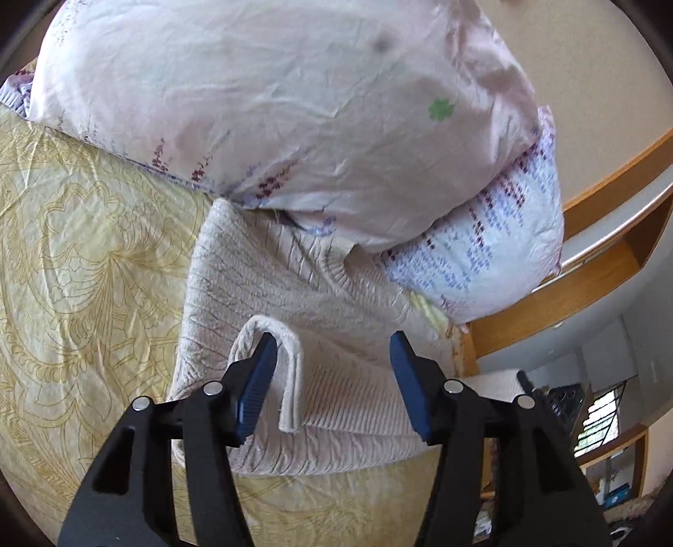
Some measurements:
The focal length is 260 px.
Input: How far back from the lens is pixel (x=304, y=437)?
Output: Its depth is about 16.0cm.
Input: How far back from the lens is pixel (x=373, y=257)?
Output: Its depth is about 39.3cm.
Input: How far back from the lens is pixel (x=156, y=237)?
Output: Its depth is about 16.4cm.
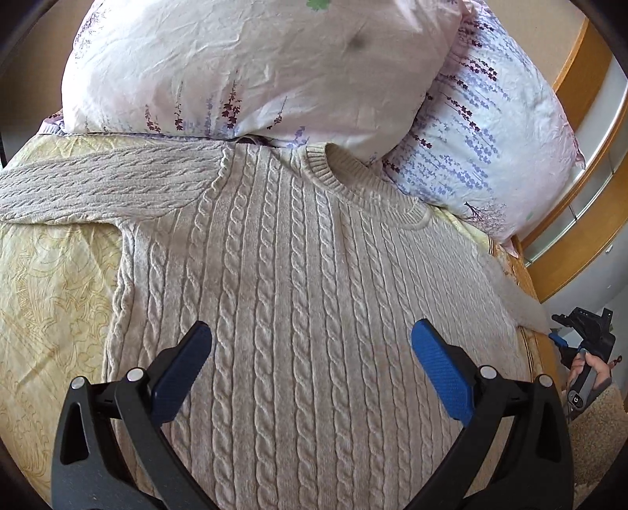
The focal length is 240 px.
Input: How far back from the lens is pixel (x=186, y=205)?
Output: Its depth is about 19.4cm.
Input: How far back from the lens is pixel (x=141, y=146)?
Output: Its depth is about 21.6cm.
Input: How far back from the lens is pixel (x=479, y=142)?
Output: Its depth is about 27.0cm.
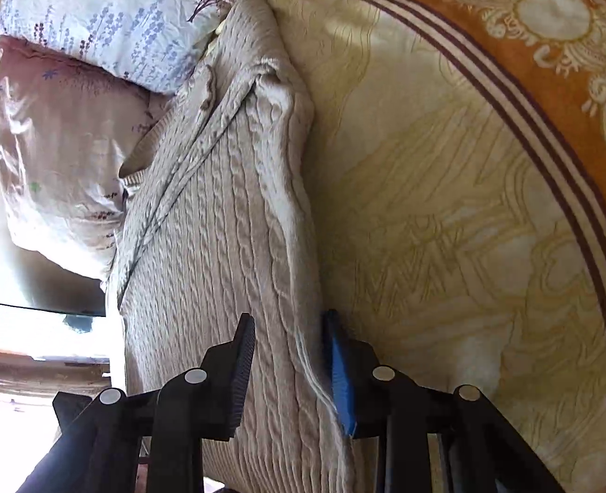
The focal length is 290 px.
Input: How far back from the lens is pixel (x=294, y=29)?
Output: Its depth is about 16.5cm.
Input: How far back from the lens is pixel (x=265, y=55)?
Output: Its depth is about 16.3cm.
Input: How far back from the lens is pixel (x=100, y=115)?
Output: Its depth is about 32.9cm.
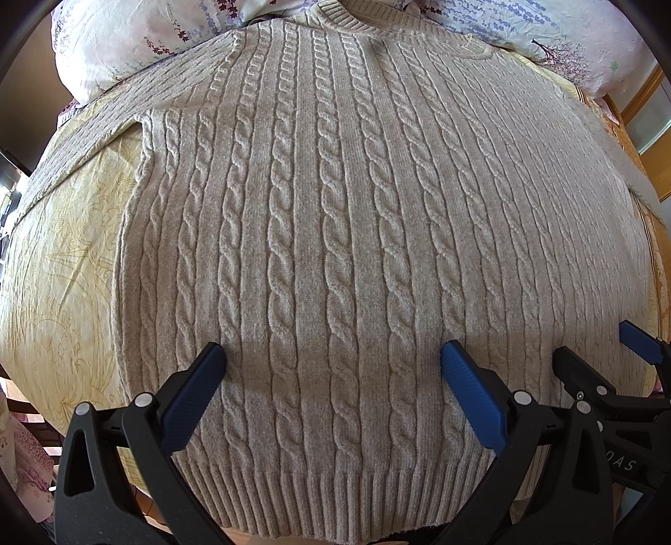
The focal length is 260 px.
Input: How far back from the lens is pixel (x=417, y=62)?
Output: Its depth is about 16.3cm.
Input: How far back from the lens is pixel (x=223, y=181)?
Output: Its depth is about 12.3cm.
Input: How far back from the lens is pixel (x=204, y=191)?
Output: Its depth is about 12.2cm.
